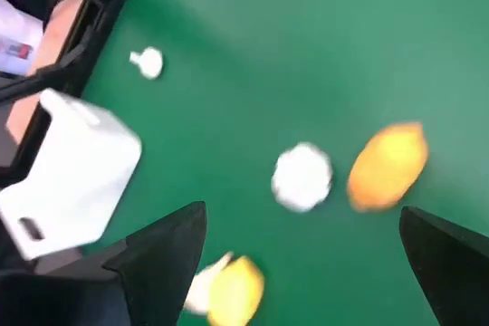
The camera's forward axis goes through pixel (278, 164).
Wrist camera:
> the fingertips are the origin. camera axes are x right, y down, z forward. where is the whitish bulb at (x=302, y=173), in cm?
[1.2, -1.1, 15.9]
